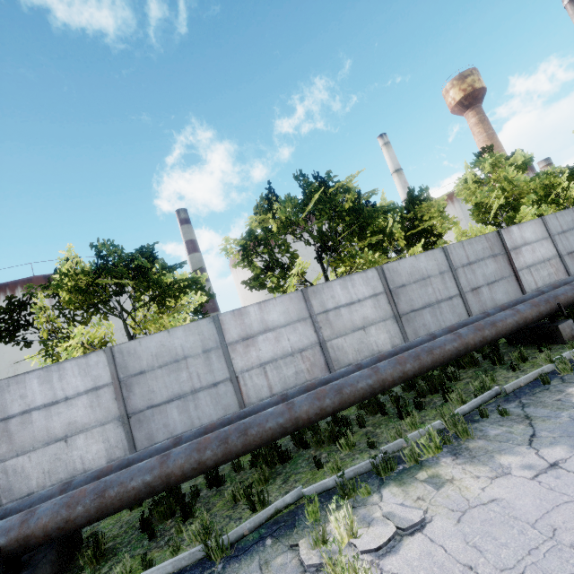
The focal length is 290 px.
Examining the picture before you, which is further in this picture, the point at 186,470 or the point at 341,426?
the point at 341,426

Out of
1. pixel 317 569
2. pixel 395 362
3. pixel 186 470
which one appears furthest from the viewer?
pixel 395 362

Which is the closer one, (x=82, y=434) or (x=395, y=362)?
(x=395, y=362)

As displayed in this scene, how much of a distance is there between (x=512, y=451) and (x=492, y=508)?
1.23m

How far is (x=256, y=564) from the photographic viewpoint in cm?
366

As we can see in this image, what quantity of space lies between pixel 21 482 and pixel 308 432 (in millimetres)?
6819

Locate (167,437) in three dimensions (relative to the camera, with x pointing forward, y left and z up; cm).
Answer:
(759, 316, -397)

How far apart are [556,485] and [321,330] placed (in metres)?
6.28

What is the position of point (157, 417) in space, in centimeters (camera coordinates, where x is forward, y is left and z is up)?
(763, 345, -347)

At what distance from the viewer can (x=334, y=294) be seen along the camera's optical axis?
9578 mm

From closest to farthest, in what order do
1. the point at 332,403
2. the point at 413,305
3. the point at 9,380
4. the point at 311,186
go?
the point at 332,403 < the point at 9,380 < the point at 413,305 < the point at 311,186

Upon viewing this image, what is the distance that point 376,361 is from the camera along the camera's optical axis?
7.23 m

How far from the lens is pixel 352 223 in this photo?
11500 mm

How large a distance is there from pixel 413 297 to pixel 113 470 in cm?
962

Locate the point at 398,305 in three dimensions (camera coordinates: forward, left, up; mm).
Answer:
(9945, -3869, -637)

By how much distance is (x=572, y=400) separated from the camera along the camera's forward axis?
4.89 metres

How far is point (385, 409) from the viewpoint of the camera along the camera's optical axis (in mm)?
6836

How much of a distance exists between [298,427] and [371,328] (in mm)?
5031

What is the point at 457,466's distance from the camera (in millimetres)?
4203

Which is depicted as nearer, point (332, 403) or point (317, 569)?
point (317, 569)

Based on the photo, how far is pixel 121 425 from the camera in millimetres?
7391

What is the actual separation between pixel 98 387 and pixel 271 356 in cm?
462

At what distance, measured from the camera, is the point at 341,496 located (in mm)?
4426
